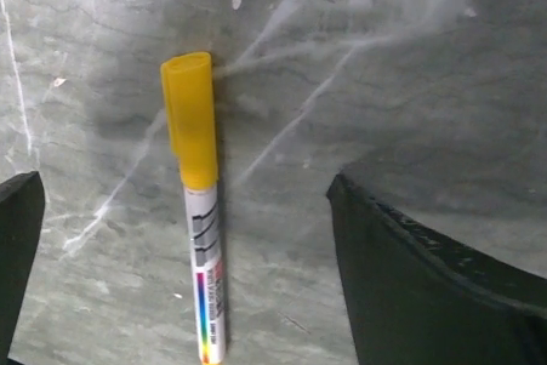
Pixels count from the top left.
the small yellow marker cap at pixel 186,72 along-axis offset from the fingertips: 1.4 centimeters
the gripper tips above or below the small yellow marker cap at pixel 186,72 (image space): below
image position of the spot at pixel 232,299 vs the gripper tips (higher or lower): lower
